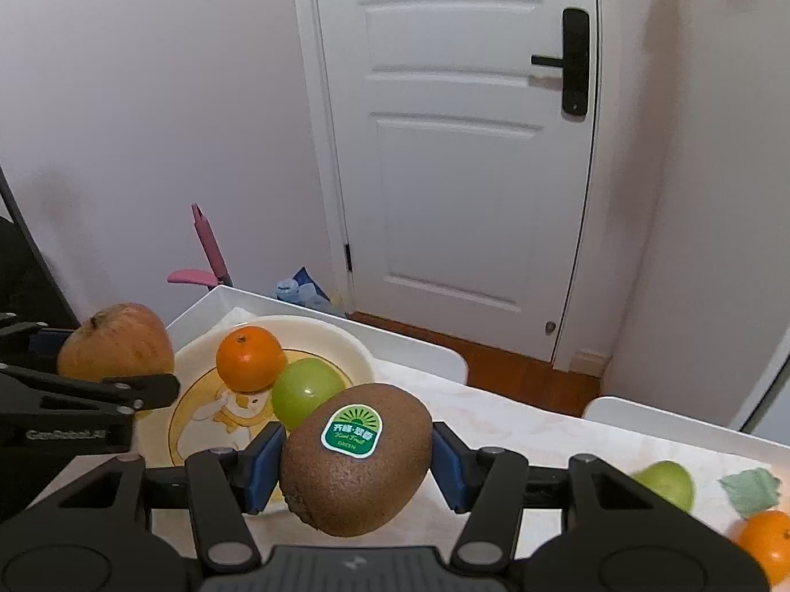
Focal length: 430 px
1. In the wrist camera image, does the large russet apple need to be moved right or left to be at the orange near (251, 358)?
right
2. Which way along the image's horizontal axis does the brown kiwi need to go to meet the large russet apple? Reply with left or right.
left
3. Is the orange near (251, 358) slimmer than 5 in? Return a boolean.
True
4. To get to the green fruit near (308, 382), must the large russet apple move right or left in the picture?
right
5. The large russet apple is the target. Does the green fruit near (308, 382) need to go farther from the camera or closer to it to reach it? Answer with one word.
closer
